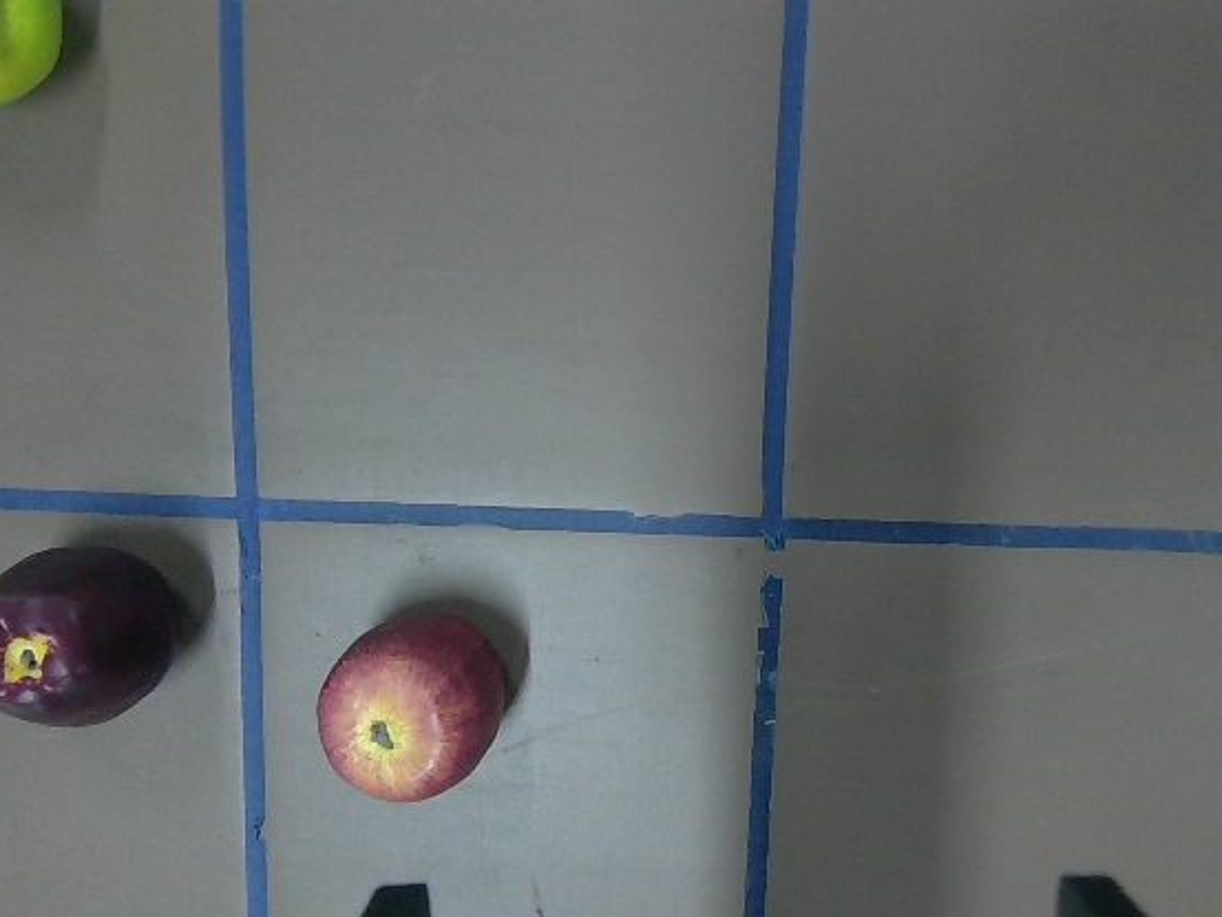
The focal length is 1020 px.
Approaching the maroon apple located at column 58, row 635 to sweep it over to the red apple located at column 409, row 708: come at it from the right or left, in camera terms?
Left.
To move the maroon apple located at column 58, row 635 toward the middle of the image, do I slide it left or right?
Right.
